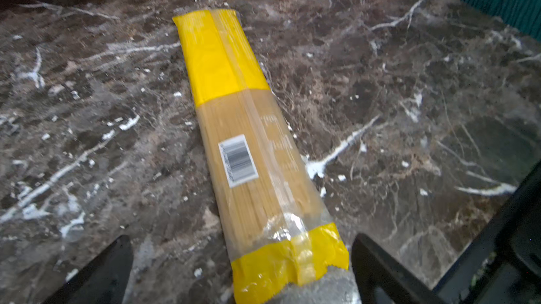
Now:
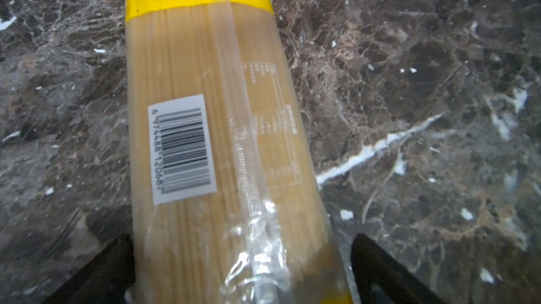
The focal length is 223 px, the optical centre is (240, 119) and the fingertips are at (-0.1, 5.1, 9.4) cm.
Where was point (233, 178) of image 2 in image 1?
[265, 171]
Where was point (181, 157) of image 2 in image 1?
[239, 164]
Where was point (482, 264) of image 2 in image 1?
[419, 186]
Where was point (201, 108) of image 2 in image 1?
[244, 140]
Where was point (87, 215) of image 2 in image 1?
[209, 206]
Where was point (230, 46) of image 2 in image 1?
[252, 110]
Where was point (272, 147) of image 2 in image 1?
[281, 155]
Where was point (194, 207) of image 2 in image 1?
[249, 185]
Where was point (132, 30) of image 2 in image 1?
[203, 109]
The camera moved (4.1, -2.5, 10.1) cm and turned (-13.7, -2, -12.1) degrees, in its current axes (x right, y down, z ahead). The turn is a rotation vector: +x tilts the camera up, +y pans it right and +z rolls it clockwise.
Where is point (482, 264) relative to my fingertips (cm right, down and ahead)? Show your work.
In image 1: (419, 186)
Lens distortion: small
Without the rotation = (419, 186) rotated by (13.7, 2, 12.1) degrees = (409, 167)
Parallax in y = 167 − 264 = -97 px
Pixels from centre = 167 − 119 = 48 px
Depth = (focal length × move down − pixels from centre × move ahead) / parallax = (223 × (-2.5) − 48 × 10.1) / (-97) = (-557.5 − 484.8) / (-97) = -1042.3 / (-97) = 10.7 cm
Right of the camera ≈ 11.6 cm
Down from the camera ≈ 6.6 cm
From the fingertips = (right, down, depth) − fingertips = (11.6, 6.6, 10.7) − (-0.1, 5.1, 9.4) = (11.7, 1.5, 1.3) cm
Between the fingers? no
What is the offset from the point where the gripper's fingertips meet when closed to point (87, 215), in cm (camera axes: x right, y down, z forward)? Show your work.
In image 1: (209, 206)
Lens distortion: small
Without the rotation = (209, 206) rotated by (13.7, 2, 12.1) degrees = (207, 142)
Parallax in x = 207 − 87 = 120 px
Pixels from centre = 207 − 240 = -33 px
Depth = (focal length × move right − pixels from centre × move ahead) / parallax = (223 × 4.1 − (-33) × 10.1) / 120 = (914.3 − (-333.3)) / 120 = 1247.6 / 120 = 10.4 cm
Right of the camera ≈ -7.1 cm
Down from the camera ≈ 4.2 cm
From the fingertips = (right, down, depth) − fingertips = (-7.1, 4.2, 10.4) − (-0.1, 5.1, 9.4) = (-7.0, -0.9, 1.0) cm
Between the fingers? no
